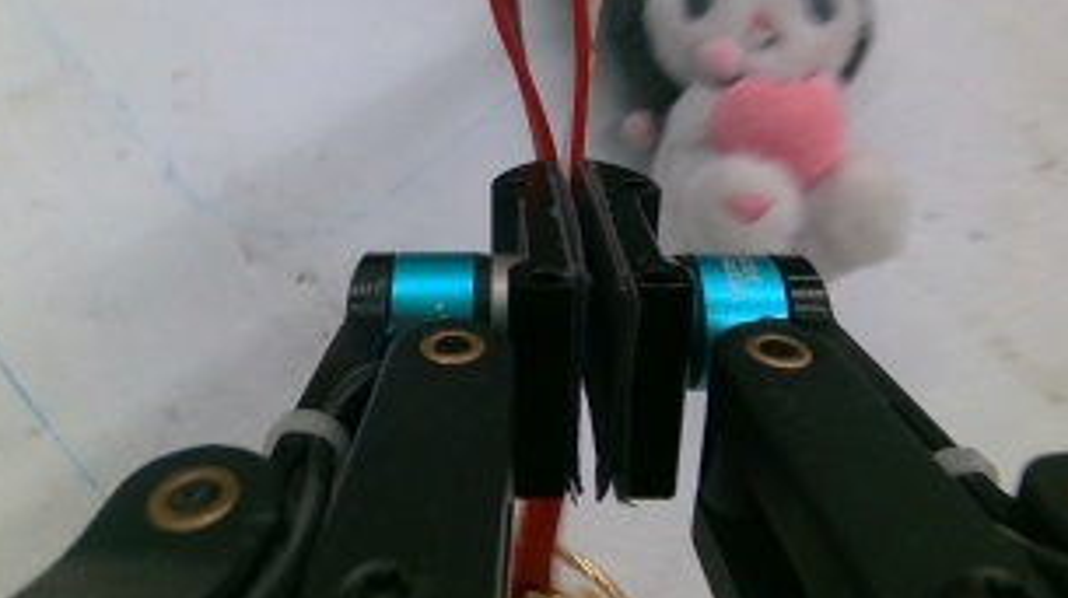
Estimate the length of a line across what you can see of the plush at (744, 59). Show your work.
Actual size: about 6.0 cm
Edge pixels: (623, 74), (869, 45)
Size in the image = sqrt((869 - 623)^2 + (74 - 45)^2) = 248 px
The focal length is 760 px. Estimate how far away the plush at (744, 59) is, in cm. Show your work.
Distance = focal length * actual size / size in the image = 760 * 6.0 / 248 = 18.4 cm
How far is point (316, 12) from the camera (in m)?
0.214
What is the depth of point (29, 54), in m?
0.196
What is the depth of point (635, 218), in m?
0.095
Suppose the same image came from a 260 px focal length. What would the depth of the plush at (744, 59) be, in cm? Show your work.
Distance = focal length * actual size / size in the image = 260 * 6.0 / 248 = 6.3 cm
